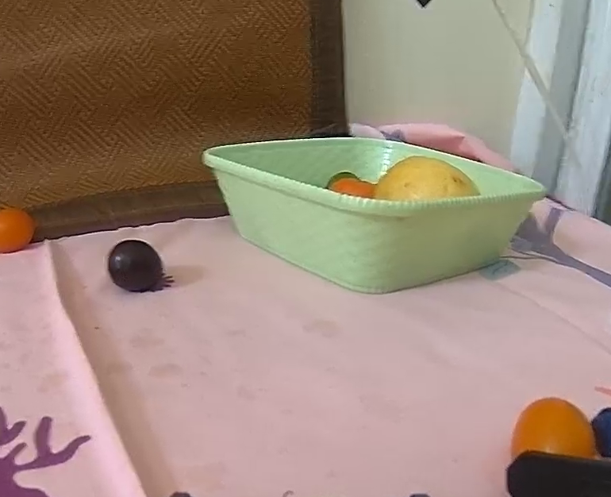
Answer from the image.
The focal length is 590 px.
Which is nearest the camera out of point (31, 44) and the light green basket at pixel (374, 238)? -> the light green basket at pixel (374, 238)
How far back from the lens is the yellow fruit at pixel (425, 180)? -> approx. 31.6cm
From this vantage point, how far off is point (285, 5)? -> approx. 48.0cm
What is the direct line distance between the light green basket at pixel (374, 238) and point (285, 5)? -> approx. 28.8cm
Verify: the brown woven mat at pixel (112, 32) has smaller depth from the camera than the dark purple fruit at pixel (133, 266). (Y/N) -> N
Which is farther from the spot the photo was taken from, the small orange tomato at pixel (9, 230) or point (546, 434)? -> the small orange tomato at pixel (9, 230)
